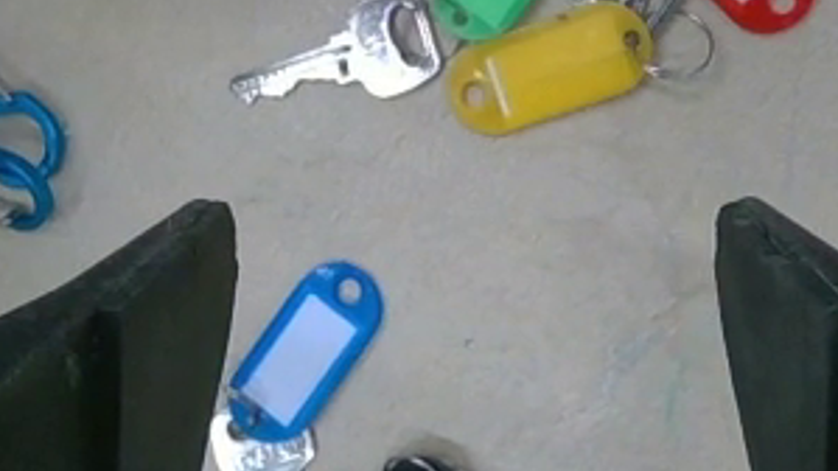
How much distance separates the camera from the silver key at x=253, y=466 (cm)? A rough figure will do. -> 27 centimetres
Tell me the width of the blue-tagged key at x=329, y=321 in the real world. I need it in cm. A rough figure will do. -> 2 centimetres
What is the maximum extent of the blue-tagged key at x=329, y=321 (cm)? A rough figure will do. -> 5 centimetres
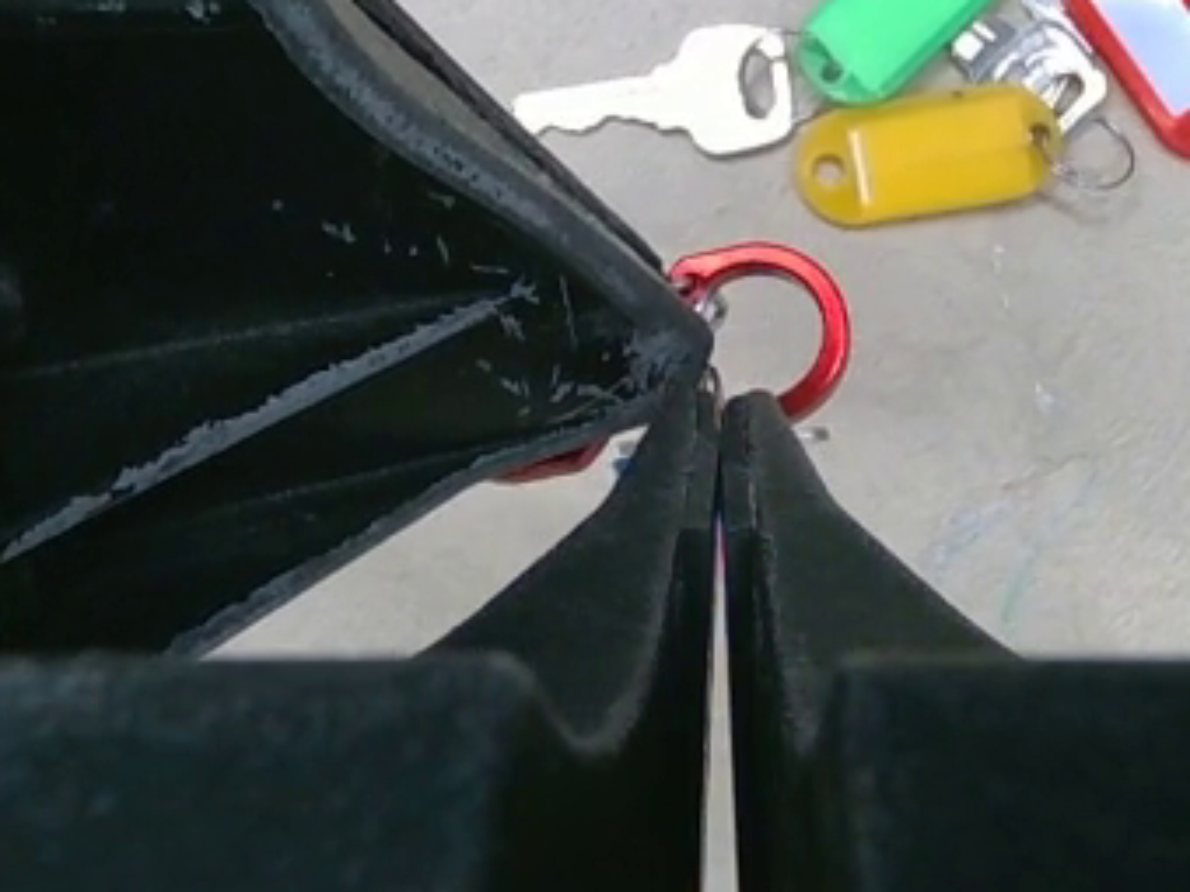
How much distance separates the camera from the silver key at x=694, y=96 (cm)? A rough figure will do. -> 26 centimetres
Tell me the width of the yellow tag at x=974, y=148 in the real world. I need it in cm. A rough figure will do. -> 2 centimetres
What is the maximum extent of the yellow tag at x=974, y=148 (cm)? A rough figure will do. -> 5 centimetres
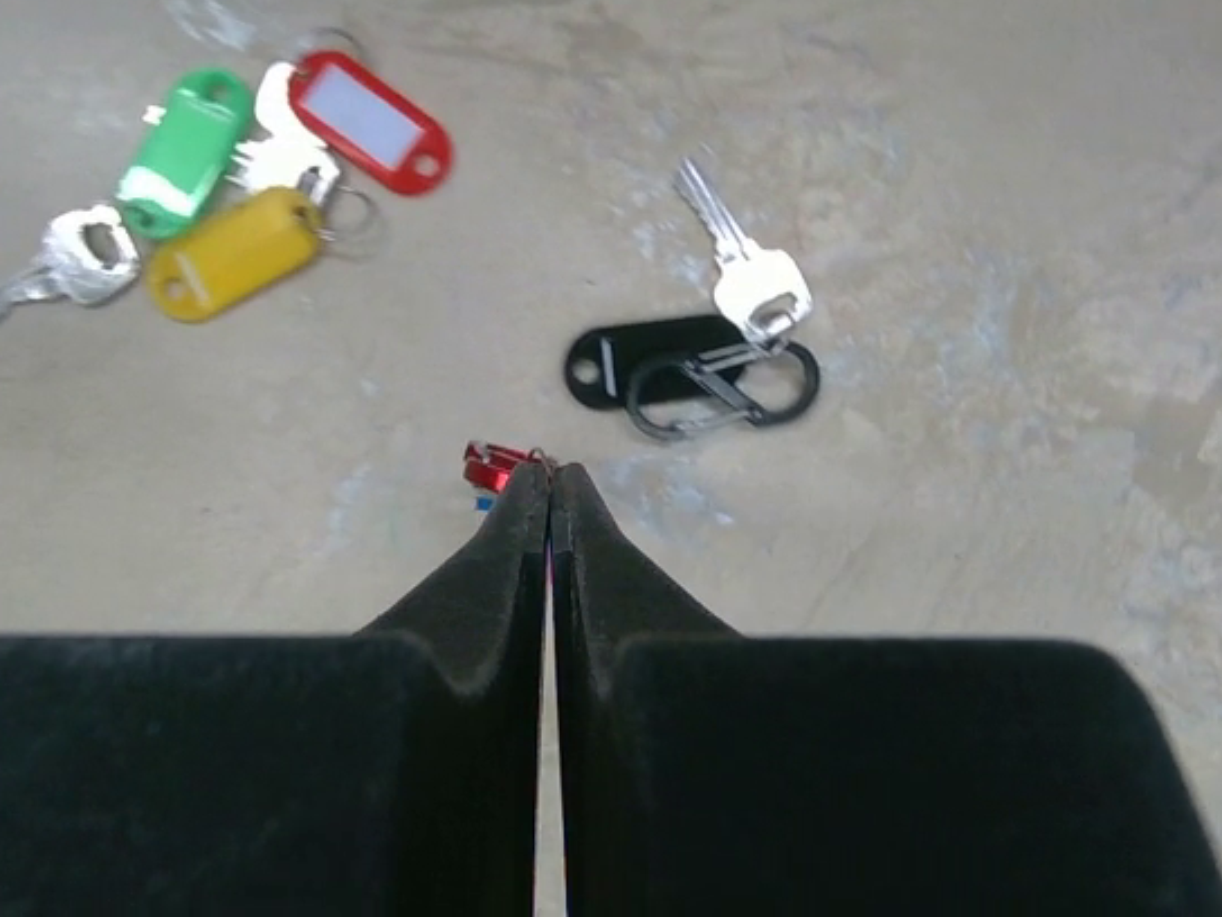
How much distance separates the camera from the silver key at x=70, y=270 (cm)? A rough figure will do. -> 23 centimetres
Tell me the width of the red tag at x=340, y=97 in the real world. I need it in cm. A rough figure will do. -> 2 centimetres
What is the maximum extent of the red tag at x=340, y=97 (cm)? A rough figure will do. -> 5 centimetres
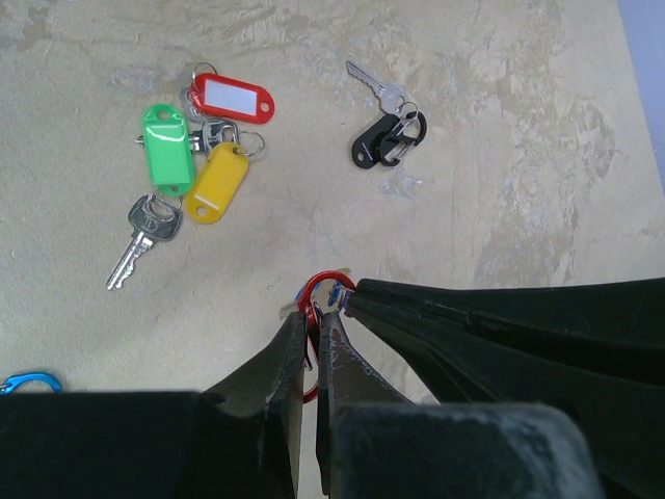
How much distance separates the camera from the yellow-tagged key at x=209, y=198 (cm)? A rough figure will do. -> 22 centimetres
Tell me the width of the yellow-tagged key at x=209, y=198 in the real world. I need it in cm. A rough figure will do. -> 2 centimetres
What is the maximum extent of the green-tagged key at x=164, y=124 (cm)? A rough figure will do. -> 5 centimetres
